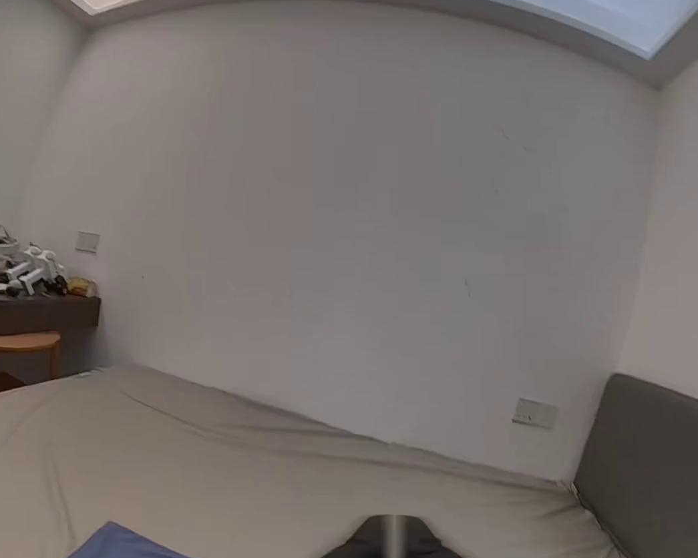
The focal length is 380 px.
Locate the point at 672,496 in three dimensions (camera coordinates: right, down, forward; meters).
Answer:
(0.835, 0.523, 0.610)

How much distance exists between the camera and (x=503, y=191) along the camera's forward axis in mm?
1356

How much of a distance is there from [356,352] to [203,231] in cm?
81.8

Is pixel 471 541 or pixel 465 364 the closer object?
pixel 471 541

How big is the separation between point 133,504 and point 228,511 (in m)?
0.22

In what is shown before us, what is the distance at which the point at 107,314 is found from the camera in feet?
5.32

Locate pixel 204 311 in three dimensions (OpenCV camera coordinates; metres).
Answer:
(-0.606, 0.115, 1.519)

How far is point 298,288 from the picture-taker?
1455mm

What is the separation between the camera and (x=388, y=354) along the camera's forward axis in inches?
54.21

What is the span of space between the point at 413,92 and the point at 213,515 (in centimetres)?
158.1

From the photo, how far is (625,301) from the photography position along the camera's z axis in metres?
1.23

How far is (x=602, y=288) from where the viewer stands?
1255mm

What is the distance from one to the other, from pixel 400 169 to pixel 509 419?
1.05 metres

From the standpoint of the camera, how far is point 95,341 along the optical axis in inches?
64.08

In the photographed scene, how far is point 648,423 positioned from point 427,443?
2.669 ft

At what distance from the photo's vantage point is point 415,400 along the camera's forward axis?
1.34 meters

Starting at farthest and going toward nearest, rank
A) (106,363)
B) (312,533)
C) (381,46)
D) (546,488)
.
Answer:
1. (106,363)
2. (381,46)
3. (546,488)
4. (312,533)

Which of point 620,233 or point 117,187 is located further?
point 117,187

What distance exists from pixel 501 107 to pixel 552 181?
0.37m

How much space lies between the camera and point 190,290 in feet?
5.05

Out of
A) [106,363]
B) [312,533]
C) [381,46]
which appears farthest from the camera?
[106,363]

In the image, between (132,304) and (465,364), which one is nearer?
(465,364)

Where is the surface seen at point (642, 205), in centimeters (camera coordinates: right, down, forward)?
(118.3, -37.1, 125.0)
